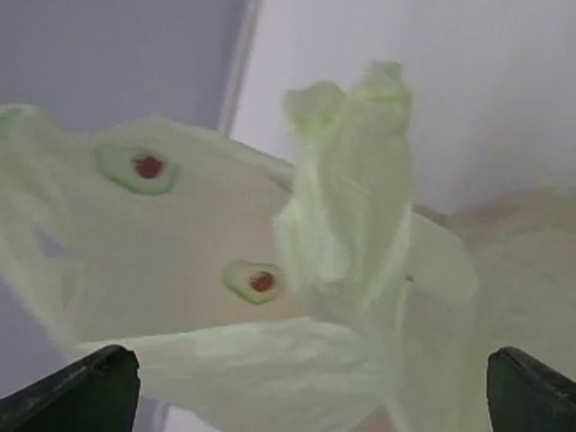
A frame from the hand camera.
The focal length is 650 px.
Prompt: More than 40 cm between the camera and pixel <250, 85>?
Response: yes

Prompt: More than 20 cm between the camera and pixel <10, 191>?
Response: yes

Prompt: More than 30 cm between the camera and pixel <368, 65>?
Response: yes

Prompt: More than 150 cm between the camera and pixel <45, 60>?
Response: no

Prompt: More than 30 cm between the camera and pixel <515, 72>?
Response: yes

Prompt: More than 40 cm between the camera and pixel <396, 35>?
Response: yes

